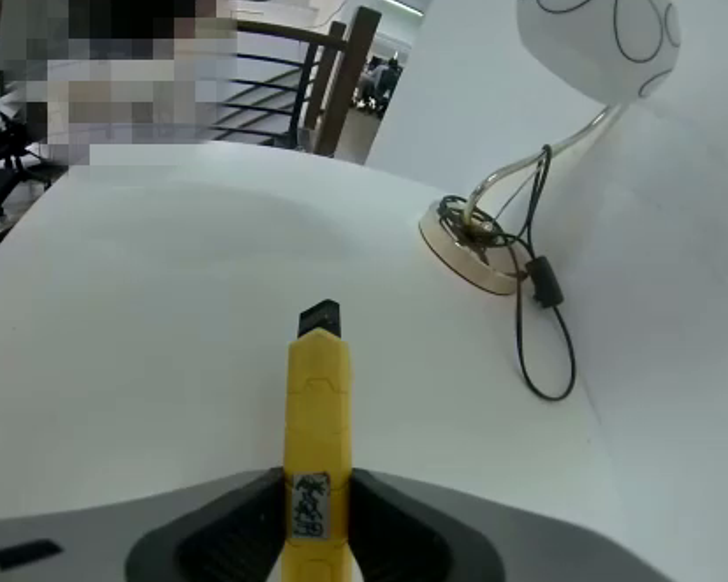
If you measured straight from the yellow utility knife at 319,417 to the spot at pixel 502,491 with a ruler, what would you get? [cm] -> approx. 16 cm
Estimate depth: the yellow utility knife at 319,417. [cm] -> approx. 10 cm
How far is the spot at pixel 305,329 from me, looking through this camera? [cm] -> approx. 12 cm
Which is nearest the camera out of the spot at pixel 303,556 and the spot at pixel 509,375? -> the spot at pixel 303,556
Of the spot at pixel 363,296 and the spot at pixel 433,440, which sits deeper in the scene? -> the spot at pixel 363,296
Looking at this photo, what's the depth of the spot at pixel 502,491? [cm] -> approx. 15 cm
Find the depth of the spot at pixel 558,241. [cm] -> approx. 34 cm
